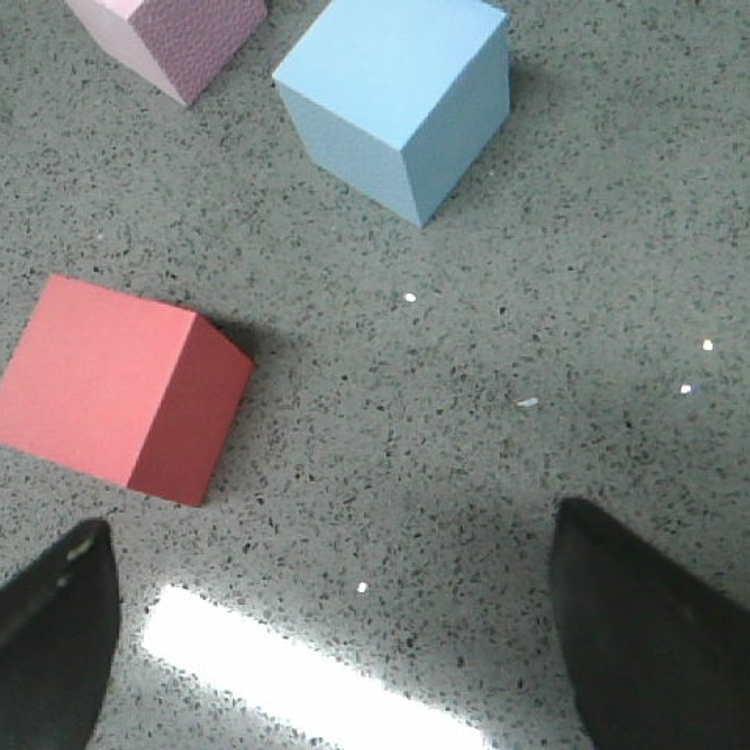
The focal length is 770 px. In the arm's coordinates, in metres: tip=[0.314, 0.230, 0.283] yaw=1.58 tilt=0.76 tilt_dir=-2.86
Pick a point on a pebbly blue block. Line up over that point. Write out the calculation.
Pebbly blue block: pixel (391, 86)
Spot straight below the gripper: (469, 615)
Error right in the picture ≈ -0.004 m
Error up in the picture ≈ 0.168 m
Picture right, in the arm's axes = (cos(yaw), sin(yaw)) = (cos(1.58), sin(1.58)) = (-0.009, 1.000)
Picture up, in the arm's axes = (-sin(yaw), cos(yaw)) = (-1.000, -0.009)
Move = error right × picture right + error up × picture up = -0.004 × (-0.009, 1.000) + 0.168 × (-1.000, -0.009) = (-0.168, -0.006) m
New position = tip + move = (0.314, 0.230) + (-0.168, -0.006) = (0.146, 0.224) m
Length of the move = √((-0.168)² + (-0.006)²) = 0.168 m
Lined up before moving (within 0.02 m)? 0.168 ≥ 0.02, so no
